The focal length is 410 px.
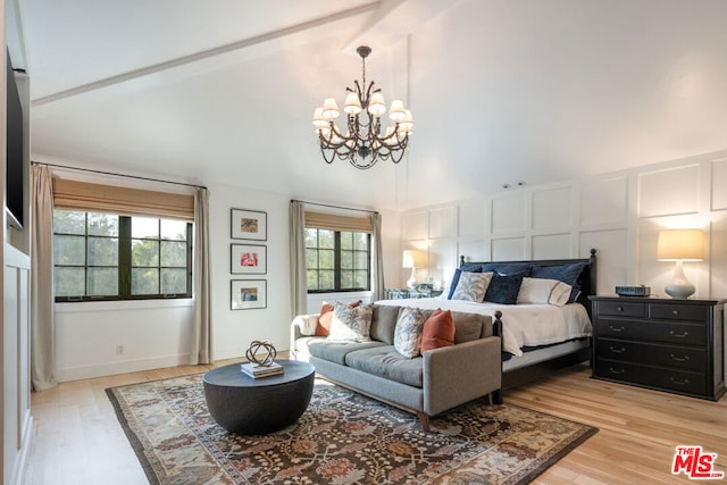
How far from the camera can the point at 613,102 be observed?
148 inches

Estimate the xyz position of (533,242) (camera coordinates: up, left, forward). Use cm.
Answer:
(0, -221, 533)

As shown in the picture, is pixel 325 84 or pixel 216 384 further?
pixel 325 84

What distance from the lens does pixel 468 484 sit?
87.5 inches

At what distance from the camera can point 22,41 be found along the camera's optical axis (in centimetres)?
230

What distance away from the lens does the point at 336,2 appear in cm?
285

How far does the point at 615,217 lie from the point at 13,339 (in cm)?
534

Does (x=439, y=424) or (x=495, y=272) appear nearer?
(x=439, y=424)

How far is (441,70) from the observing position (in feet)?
13.2

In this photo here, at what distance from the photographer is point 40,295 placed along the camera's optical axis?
156 inches

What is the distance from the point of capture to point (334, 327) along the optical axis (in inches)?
164

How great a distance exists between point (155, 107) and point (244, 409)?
9.61ft

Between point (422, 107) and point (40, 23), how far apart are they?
3.35 m

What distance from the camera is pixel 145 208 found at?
15.3 ft

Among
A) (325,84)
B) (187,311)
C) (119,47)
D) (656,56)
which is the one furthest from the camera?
(187,311)

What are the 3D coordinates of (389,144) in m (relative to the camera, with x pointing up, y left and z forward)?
(0.79, -0.21, 3.32)

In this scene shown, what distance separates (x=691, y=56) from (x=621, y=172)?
160cm

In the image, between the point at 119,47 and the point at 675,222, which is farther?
the point at 675,222

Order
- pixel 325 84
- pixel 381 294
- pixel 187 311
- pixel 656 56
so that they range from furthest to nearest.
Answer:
1. pixel 381 294
2. pixel 187 311
3. pixel 325 84
4. pixel 656 56

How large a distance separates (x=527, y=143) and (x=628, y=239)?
1.52 metres

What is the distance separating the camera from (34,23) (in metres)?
2.29

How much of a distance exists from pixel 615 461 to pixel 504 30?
323 centimetres

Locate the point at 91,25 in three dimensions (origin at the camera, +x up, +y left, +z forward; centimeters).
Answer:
(127, 160, 241)
